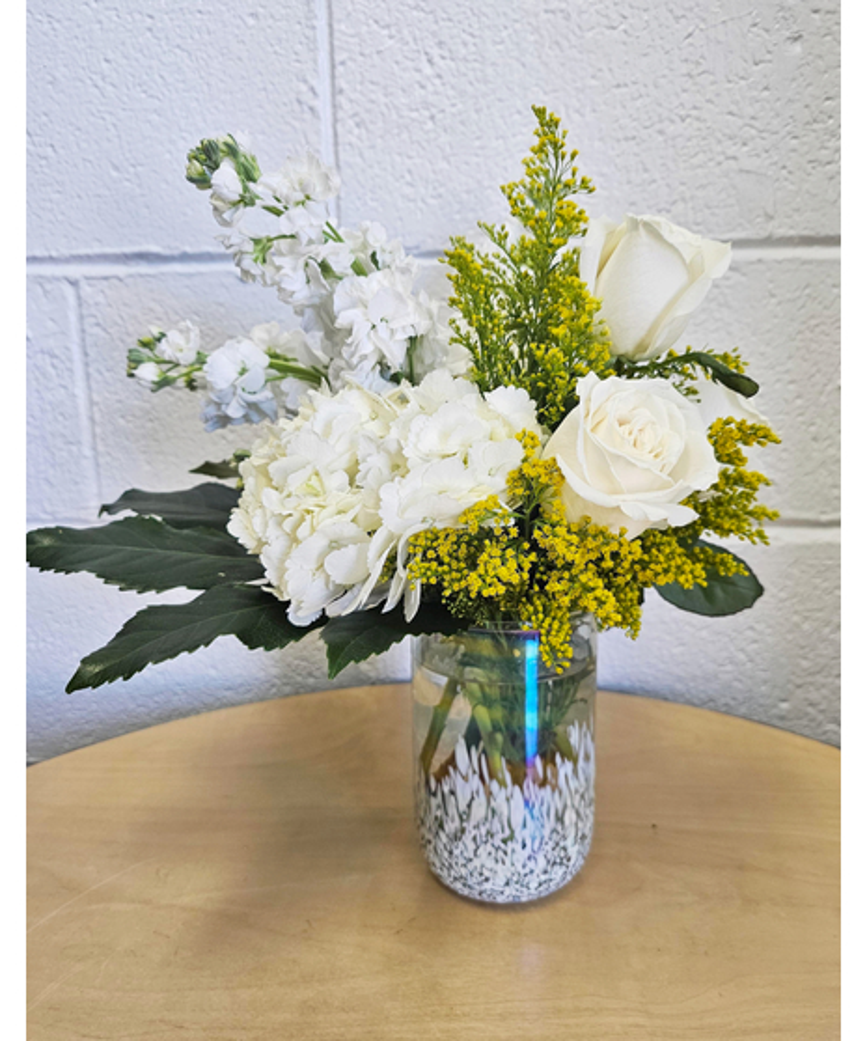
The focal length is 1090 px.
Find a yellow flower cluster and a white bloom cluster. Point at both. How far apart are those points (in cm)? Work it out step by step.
Yellow flower cluster: at (580, 551), depth: about 51.5 cm
White bloom cluster: at (371, 484), depth: about 52.3 cm
Offset across the image: about 10.4 cm
Depth offset = 52.3 - 51.5 = 0.8 cm
Distance = sqrt(offset across the image^2 + depth offset^2) = sqrt(10.4^2 + 0.8^2) = 10.4 cm
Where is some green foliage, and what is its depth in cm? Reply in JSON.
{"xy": [532, 284], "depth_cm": 56.5}
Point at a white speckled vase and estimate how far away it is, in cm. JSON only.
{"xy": [506, 762], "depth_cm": 59.7}
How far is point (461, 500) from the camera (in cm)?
51.5
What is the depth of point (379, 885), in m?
0.656
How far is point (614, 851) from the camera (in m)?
0.685
